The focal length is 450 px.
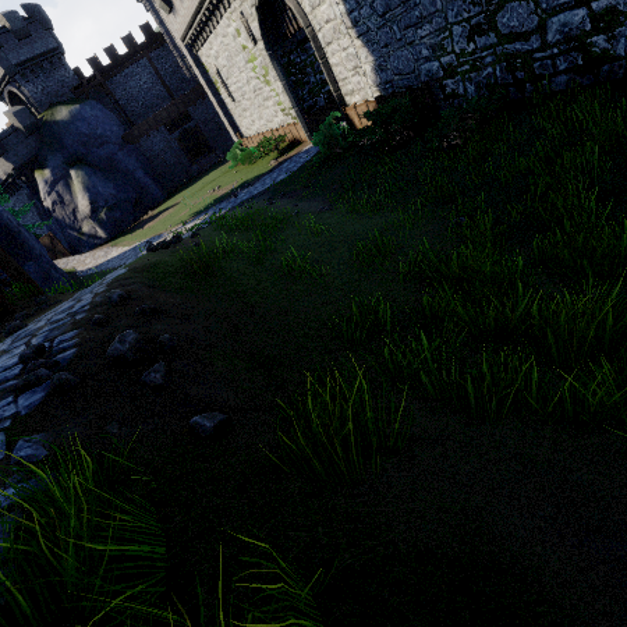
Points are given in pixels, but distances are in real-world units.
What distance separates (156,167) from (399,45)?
31.3m

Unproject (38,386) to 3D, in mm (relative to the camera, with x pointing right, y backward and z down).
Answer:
(-2190, -3435, 590)

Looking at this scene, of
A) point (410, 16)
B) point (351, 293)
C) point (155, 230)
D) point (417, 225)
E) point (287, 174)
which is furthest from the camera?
point (155, 230)

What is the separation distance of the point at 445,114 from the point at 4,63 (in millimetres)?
40959

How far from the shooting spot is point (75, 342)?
405 centimetres

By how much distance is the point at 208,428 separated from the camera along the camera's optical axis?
113 inches

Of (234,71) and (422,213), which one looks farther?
(234,71)

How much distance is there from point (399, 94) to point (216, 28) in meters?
16.5

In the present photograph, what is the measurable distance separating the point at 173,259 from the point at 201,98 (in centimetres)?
3999

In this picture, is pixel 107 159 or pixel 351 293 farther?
pixel 107 159

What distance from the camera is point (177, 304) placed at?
5033 mm

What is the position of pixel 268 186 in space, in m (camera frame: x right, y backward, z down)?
(-2.16, -21.64, -5.84)

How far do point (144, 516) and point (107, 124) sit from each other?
4488 centimetres

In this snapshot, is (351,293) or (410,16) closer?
(351,293)

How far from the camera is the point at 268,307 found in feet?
17.9

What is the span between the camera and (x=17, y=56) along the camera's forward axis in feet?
127

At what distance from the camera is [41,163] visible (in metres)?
39.5

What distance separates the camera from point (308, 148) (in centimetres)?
2418

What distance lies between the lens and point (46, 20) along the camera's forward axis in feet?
132

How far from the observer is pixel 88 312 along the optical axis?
4830mm

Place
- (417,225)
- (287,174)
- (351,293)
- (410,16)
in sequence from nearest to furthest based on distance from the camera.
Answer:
(351,293) < (417,225) < (410,16) < (287,174)

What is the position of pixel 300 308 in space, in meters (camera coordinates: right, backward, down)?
(-0.17, -5.47, -0.03)

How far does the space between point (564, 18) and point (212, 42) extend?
80.9 ft
